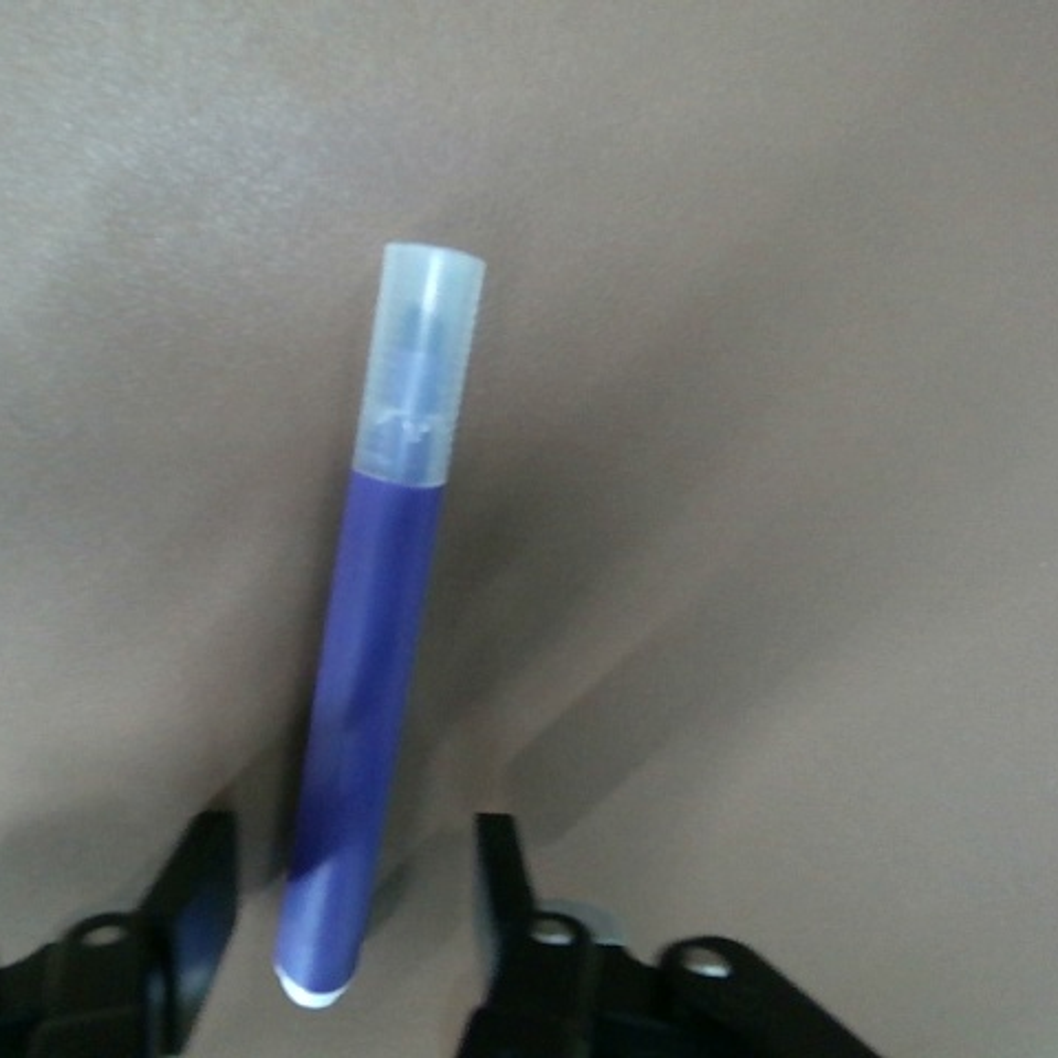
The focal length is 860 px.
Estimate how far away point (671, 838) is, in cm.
16.9
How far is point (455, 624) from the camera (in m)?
0.150
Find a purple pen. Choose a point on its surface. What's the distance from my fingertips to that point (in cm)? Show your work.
Where the fingertips would meet: at (354, 861), depth ≈ 16.4 cm
Purple pen: at (369, 706), depth ≈ 13.7 cm
Forward = object depth - fingertip depth = 13.7 - 16.4 = -2.7 cm
Right of the fingertips ≈ 0.4 cm
Down from the fingertips ≈ -3.5 cm
Distance = sqrt(forward^2 + right^2 + down^2) = sqrt((-2.7)^2 + 0.4^2 + (-3.5)^2) = 4.4 cm
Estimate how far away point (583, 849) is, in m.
0.166
